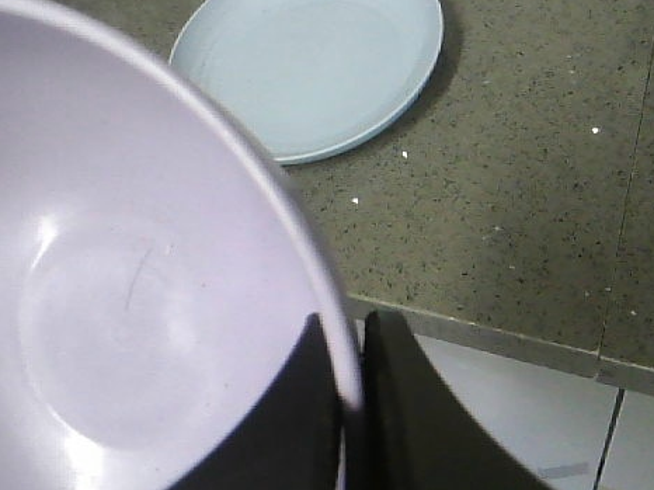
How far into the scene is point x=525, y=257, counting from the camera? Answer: 42.2 cm.
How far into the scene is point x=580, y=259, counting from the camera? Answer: 41.2 cm.
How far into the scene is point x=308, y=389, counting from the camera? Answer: 9.1 cm.
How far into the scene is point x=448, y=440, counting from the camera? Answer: 7.9 cm.
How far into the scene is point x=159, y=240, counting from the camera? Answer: 15.4 cm.
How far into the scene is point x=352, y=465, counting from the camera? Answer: 9.9 cm.
